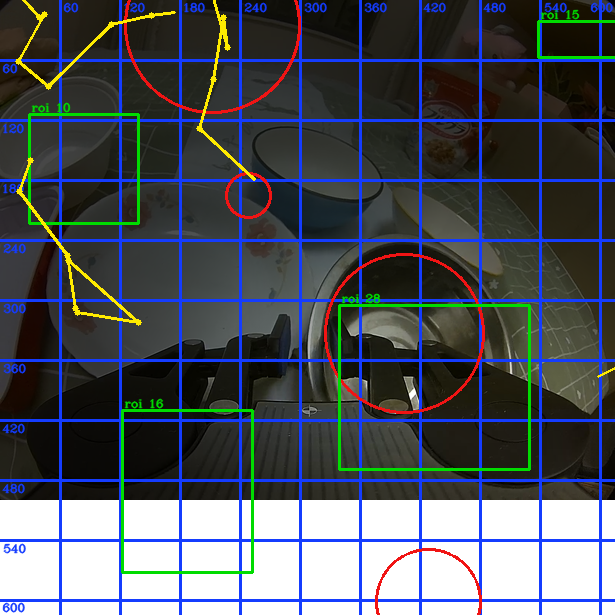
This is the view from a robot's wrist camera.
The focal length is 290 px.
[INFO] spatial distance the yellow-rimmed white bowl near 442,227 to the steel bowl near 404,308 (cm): 17.3
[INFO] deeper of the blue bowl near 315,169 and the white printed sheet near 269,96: white printed sheet
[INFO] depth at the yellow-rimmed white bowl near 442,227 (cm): 33.1
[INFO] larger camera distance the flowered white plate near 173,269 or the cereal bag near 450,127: cereal bag
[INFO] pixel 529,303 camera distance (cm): 32.5
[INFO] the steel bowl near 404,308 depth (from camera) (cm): 20.7
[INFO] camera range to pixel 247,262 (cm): 23.1
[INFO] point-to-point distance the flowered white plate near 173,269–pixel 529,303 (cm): 44.6
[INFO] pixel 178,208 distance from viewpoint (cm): 23.4
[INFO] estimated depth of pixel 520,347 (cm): 23.4
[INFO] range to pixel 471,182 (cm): 68.2
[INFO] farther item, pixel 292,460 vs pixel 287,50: pixel 287,50
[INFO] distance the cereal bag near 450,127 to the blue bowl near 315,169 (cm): 43.0
